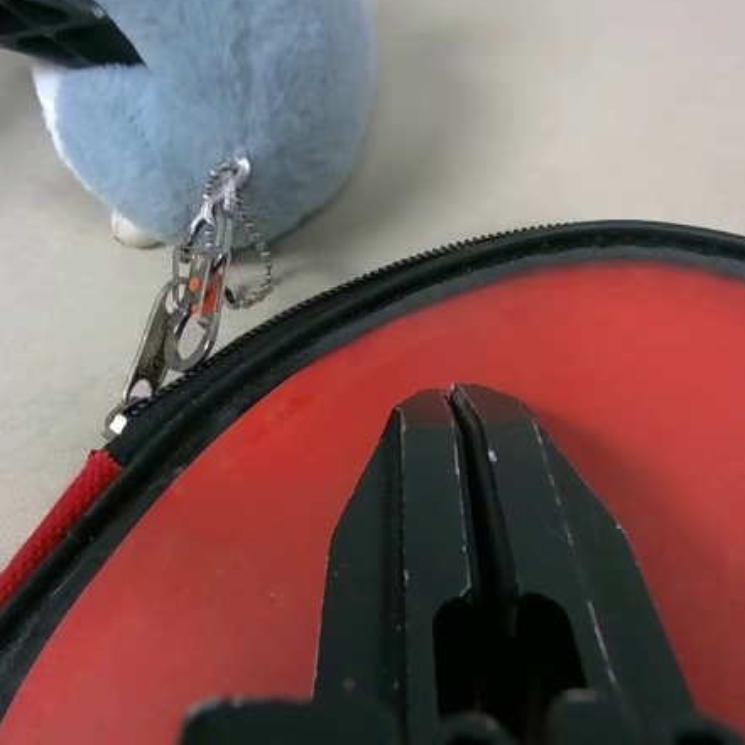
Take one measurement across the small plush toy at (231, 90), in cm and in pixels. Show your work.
Physical size ≈ 6.9 cm
Edges: (38, 90), (370, 90)
Apparent size = 370 - 38 = 332 px
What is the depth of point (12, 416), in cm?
14.6
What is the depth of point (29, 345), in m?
0.156
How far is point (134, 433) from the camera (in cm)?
10.9
